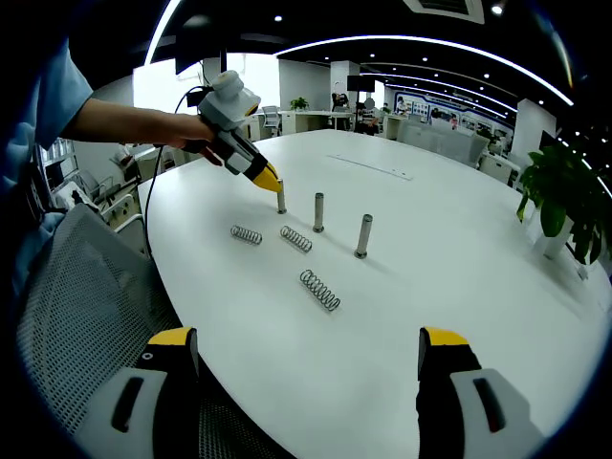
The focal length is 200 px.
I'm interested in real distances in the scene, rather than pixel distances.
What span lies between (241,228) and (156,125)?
203 millimetres

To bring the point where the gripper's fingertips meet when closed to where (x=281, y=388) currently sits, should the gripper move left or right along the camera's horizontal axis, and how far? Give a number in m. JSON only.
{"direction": "left", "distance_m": 0.027}

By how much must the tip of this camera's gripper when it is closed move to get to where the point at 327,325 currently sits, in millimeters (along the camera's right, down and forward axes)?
(13, 22, 53)

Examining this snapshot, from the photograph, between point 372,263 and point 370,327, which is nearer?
point 370,327

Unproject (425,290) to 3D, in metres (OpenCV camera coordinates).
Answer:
(0.136, 0.063, 0.205)

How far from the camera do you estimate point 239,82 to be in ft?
0.617

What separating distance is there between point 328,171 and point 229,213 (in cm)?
28.7

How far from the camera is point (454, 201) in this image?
398 mm

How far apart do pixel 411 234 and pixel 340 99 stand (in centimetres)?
450.6

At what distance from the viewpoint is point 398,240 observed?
28.0 centimetres

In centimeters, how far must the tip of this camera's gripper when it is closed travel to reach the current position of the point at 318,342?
5.1

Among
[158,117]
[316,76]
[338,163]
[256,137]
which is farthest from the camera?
[316,76]

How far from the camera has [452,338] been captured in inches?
2.93

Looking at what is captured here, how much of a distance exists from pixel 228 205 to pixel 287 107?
17.629 ft

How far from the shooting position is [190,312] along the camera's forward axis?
7.15 inches

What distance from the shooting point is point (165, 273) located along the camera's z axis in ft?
0.728

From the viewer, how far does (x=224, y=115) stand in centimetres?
20.8

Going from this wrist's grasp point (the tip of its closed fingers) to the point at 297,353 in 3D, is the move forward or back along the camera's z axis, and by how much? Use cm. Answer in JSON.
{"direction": "forward", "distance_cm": 3.0}

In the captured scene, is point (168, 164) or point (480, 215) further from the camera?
point (168, 164)

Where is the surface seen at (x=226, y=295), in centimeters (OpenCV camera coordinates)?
(-9.2, 6.5, 20.3)

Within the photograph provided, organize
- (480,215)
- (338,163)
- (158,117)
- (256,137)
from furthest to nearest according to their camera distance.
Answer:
(256,137), (338,163), (480,215), (158,117)

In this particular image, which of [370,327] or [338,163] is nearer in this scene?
[370,327]

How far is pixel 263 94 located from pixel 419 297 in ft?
17.586

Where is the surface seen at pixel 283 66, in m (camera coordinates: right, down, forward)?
(-0.673, -4.433, 3.824)

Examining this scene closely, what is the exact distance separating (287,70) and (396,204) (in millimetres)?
5657

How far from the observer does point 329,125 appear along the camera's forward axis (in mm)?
3754

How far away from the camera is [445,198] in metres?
0.407
